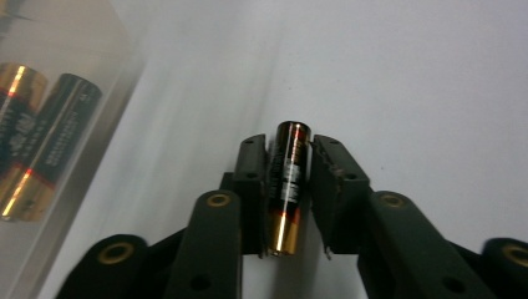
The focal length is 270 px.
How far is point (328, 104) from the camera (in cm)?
12.4
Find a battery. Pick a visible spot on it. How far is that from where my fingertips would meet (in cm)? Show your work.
Where the fingertips would meet: pixel (286, 167), depth ≈ 11.4 cm
Battery: pixel (292, 140), depth ≈ 9.0 cm
Ahead = object depth − fingertip depth = 9.0 − 11.4 = -2.4 cm
Right of the fingertips ≈ 0.0 cm
Down from the fingertips ≈ -1.1 cm
Straight-line distance = √(ahead² + right² + down²) = √((-2.4)² + 0.0² + (-1.1)²) = 2.6 cm
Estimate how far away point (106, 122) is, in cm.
12.5
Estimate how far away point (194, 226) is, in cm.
6.0
